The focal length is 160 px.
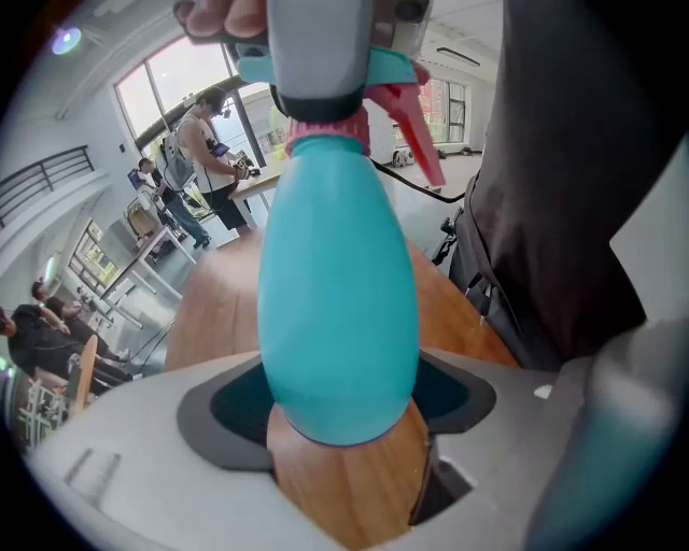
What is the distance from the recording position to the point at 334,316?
6.4cm

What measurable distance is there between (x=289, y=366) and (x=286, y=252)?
53 millimetres

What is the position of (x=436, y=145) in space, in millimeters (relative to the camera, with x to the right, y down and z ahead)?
(2629, -3612, 3623)

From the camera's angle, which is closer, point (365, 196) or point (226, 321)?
point (365, 196)

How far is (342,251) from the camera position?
2.55 inches

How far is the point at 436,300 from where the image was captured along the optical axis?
9.00 inches

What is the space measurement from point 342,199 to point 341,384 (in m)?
0.081

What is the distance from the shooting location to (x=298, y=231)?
67 mm

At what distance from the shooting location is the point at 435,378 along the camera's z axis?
2.95 inches

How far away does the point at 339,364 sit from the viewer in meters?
0.063

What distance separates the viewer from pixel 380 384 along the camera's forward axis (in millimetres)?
67

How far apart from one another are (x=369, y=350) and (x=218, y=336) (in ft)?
1.035

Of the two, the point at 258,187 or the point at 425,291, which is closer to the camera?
the point at 425,291

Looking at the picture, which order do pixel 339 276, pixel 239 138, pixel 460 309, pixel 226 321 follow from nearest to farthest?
pixel 339 276
pixel 460 309
pixel 226 321
pixel 239 138

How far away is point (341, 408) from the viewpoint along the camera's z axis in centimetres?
6.7

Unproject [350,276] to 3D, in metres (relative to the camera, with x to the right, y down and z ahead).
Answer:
(0.002, 0.002, 0.065)

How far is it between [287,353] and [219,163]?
147.6 cm

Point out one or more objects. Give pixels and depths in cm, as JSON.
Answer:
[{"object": "bottle", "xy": [336, 313], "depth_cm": 6.4}, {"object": "pink collar", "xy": [324, 128], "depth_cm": 6.9}]
